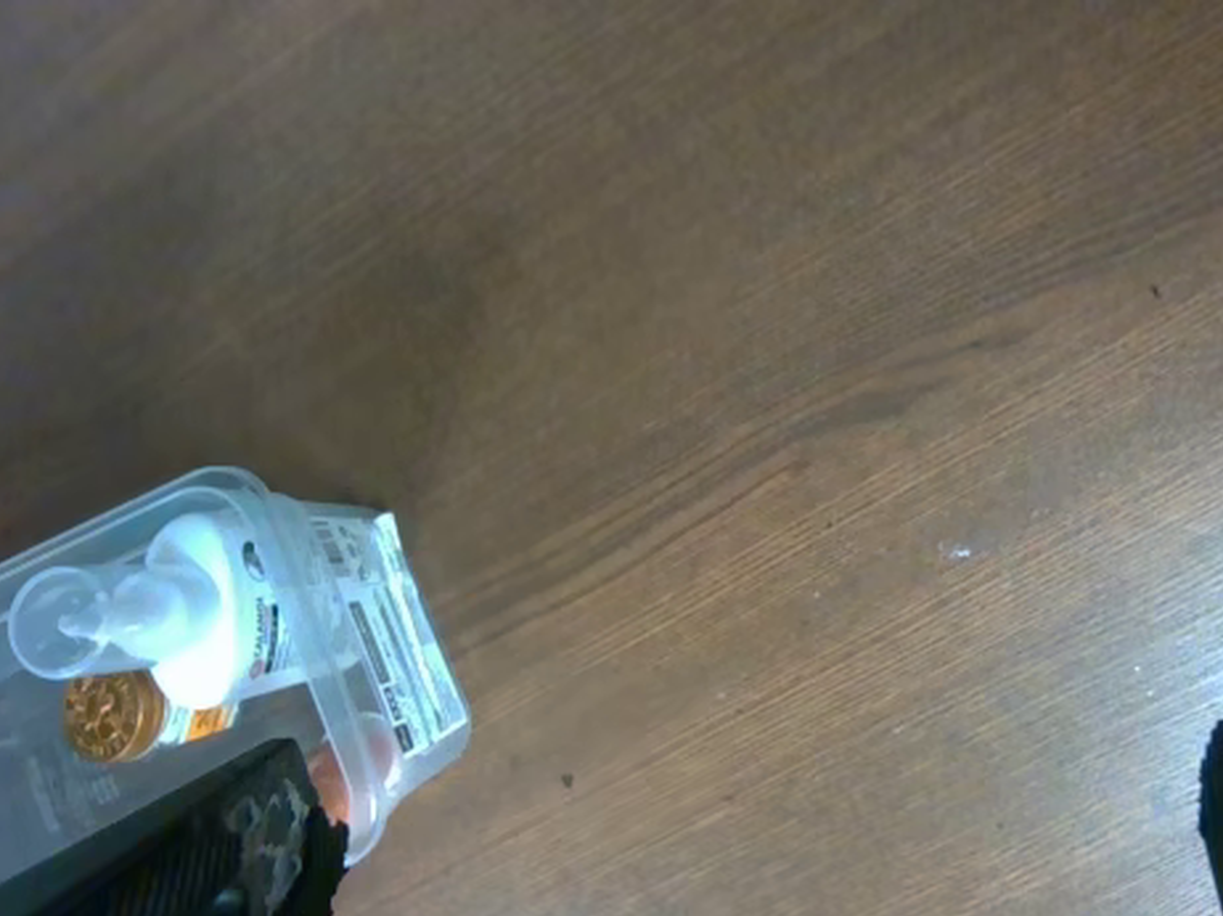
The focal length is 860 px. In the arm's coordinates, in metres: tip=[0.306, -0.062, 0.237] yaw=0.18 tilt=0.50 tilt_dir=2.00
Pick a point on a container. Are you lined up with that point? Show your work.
Container: pixel (374, 649)
Spot straight below the gripper: (811, 598)
Error right in the image ~ -0.150 m
Error up in the image ~ -0.015 m
Image right, in the arm's axes = (cos(yaw), sin(yaw)) = (cos(0.18), sin(0.18)) = (0.984, 0.179)
Image up, in the arm's axes = (-sin(yaw), cos(yaw)) = (-0.179, 0.984)
Move = error right * image right + error up * image up = -0.150 * (0.984, 0.179) + (-0.015) * (-0.179, 0.984) = (-0.145, -0.042) m
Target = tip + move = (0.306, -0.062) + (-0.145, -0.042) = (0.161, -0.104) m
Length of the move = sqrt((-0.145)**2 + (-0.042)**2) = 0.151 m
Lined up (within 0.02 m)? 0.151 >= 0.02, so no
